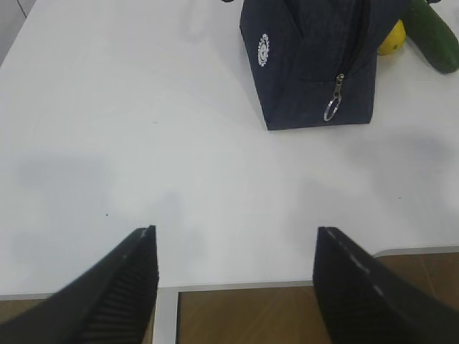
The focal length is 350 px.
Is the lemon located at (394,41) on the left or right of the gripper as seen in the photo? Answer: right
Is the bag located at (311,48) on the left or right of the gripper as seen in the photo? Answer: right
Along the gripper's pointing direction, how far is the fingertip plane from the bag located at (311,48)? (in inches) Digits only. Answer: 9.6
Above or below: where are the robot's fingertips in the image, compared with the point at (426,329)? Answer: above
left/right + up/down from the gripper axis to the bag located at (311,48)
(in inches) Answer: 2.8 right / 2.0 up
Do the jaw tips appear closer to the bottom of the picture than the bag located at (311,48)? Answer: yes
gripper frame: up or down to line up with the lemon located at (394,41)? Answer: up
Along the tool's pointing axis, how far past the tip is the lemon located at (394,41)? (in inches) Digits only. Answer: 15.3
